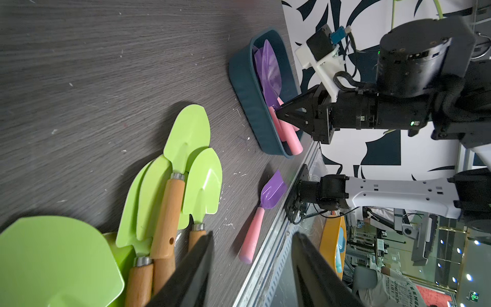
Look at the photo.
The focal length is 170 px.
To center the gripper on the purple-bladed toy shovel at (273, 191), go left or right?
right

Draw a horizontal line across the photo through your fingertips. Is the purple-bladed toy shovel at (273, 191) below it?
No

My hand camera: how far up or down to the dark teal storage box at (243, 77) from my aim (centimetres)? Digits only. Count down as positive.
-5.6

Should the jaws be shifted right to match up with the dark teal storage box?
No

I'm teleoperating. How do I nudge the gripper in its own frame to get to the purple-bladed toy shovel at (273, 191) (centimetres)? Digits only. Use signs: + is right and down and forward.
(5.8, 18.5, 26.2)

